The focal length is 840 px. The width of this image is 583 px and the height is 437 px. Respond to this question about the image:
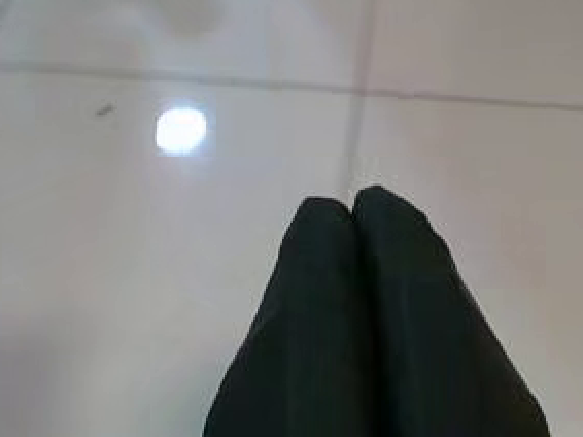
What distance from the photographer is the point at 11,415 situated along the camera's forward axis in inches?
35.34

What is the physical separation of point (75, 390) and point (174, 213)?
0.761 feet

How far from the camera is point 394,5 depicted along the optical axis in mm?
1190

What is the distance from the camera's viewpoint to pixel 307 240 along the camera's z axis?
0.282 feet

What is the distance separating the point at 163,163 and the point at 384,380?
39.55 inches

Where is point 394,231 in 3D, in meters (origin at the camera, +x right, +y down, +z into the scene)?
(0.010, 0.001, 0.085)

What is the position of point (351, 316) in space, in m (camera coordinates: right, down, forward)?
(0.005, 0.009, 0.076)

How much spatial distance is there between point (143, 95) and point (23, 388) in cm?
41.2

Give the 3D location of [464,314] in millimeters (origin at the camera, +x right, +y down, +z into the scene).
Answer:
(16, 9, 77)

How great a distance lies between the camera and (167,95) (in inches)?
44.12

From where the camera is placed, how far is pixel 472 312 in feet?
0.26

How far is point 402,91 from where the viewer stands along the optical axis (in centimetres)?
109.9

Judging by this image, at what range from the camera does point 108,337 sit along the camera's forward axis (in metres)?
0.93

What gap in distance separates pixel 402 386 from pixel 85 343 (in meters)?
0.90

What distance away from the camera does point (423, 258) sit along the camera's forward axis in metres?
0.08

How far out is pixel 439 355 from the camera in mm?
71
